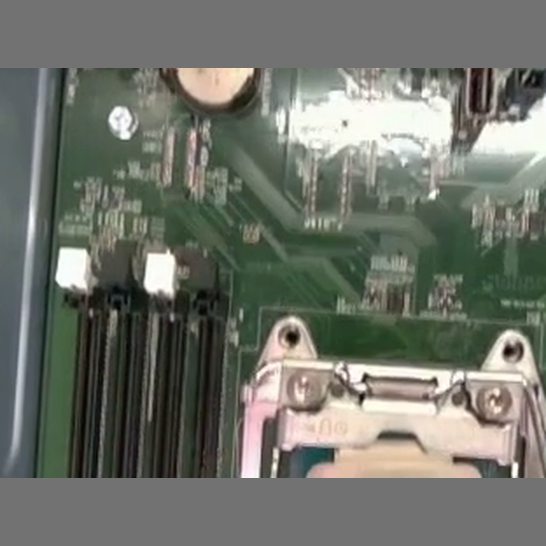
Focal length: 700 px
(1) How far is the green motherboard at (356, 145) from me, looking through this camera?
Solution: I'd say 18.0cm.
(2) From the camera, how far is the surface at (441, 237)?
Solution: The depth is 17.5cm.
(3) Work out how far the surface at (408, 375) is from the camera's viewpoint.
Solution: 16.7cm or so.
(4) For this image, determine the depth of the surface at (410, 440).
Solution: I'd estimate 16.3cm.
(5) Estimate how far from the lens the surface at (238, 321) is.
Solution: Maybe 17.8cm.
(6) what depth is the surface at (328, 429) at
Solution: It's 16.6cm away.
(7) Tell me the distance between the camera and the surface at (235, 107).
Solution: It's about 18.2cm away.
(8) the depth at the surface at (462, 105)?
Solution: The camera is 17.1cm from the surface at (462, 105).
